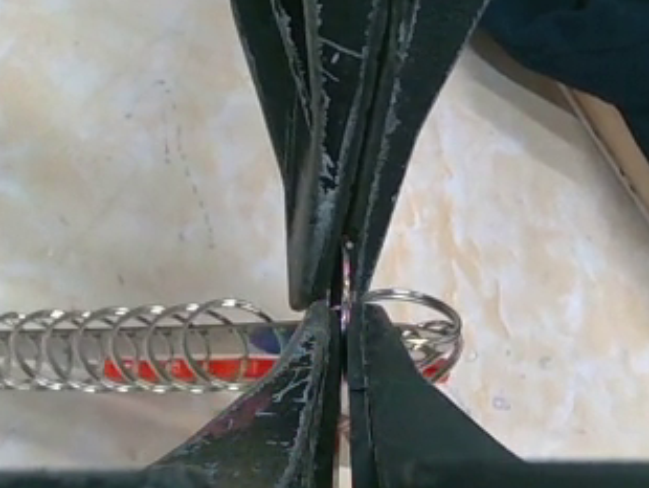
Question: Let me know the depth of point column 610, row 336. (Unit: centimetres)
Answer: about 41.9 cm

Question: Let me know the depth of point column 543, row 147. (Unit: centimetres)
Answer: about 43.2 cm

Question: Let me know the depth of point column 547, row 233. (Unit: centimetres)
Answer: about 41.5 cm

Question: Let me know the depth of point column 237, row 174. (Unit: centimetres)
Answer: about 32.4 cm

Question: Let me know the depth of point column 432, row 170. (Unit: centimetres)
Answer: about 38.2 cm

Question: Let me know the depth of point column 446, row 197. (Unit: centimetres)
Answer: about 38.2 cm

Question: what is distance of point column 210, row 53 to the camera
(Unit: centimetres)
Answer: about 33.3 cm

